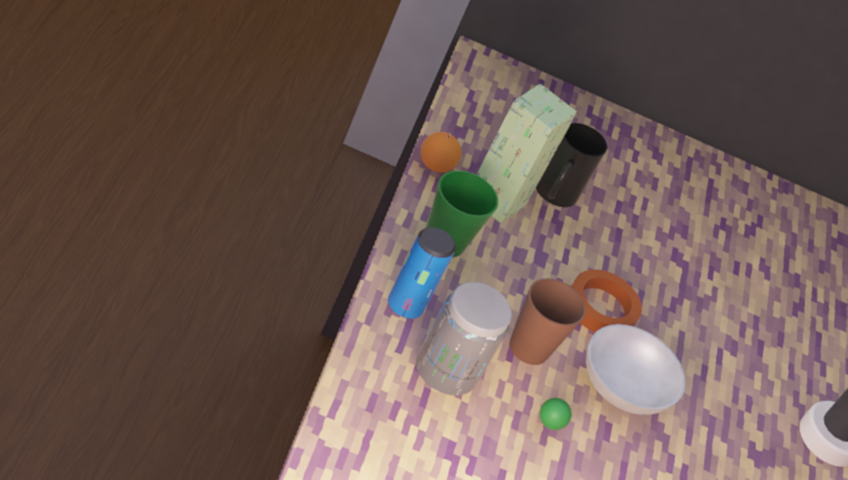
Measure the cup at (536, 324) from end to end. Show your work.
Physical size ≈ 11.9 cm
Opposite edges: (512, 351), (570, 287)
Size in the image = √((570 − 512)² + (351 − 287)²) = 86 px
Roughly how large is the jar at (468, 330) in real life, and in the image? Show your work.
Physical size ≈ 15.4 cm
Opposite edges: (437, 390), (491, 287)
Size in the image = √((491 − 437)² + (390 − 287)²) = 116 px
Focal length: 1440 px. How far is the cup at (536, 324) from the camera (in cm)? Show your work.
Depth = focal length × physical size / size in the image = 1440 × 11.9 / 86 = 199.3 cm
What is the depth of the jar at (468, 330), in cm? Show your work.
Depth = focal length × physical size / size in the image = 1440 × 15.4 / 116 = 191.2 cm
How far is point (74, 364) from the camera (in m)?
2.750
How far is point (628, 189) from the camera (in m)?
2.317
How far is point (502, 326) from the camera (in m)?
1.811
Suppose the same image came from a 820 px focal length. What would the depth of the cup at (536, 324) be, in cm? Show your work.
Depth = focal length × physical size / size in the image = 820 × 11.9 / 86 = 113.5 cm
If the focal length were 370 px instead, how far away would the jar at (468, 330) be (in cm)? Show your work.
Depth = focal length × physical size / size in the image = 370 × 15.4 / 116 = 49.1 cm
